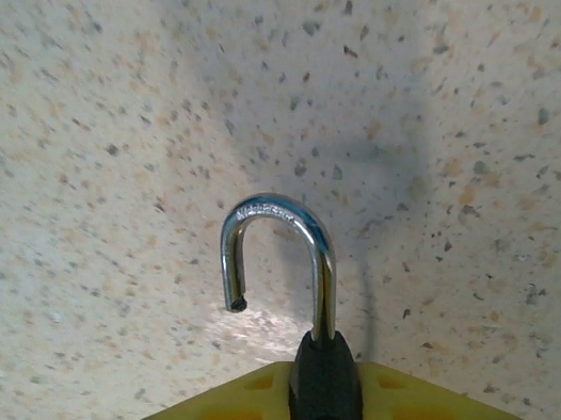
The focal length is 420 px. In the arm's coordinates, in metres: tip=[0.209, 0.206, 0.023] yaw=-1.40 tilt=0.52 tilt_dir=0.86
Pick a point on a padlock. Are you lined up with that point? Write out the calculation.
Padlock: pixel (325, 390)
Spot straight below the gripper: (345, 361)
Error right in the image ≈ 0.006 m, ignoring height (the point only appears left of the landing spot because of the viewpoint)
Error up in the image ≈ 0.007 m, ignoring height (the point only appears below the landing spot because of the viewpoint)
Image right, in the arm's axes = (cos(yaw), sin(yaw)) = (cos(-1.40), sin(-1.40)) = (0.170, -0.985)
Image up, in the arm's axes = (-sin(yaw), cos(yaw)) = (0.985, 0.170)
Move = error right × image right + error up × image up = 0.006 × (0.170, -0.985) + 0.007 × (0.985, 0.170) = (0.008, -0.005) m
New position = tip + move = (0.209, 0.206) + (0.008, -0.005) = (0.217, 0.201) m
Length of the move = √(0.008² + (-0.005)²) = 0.009 m
Lined up (within 0.02 m)? 0.009 < 0.02, so yes
